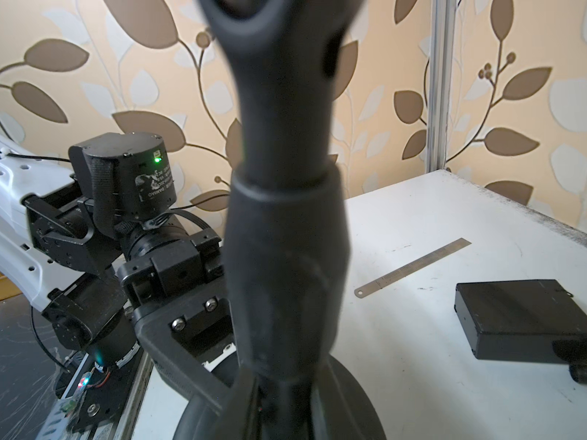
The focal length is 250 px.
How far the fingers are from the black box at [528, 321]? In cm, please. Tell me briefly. Around 31.1 cm to the black box at [528, 321].
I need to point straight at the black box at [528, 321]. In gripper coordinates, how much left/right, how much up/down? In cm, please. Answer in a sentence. The gripper should go 25.9 cm to the right and 12.0 cm down.
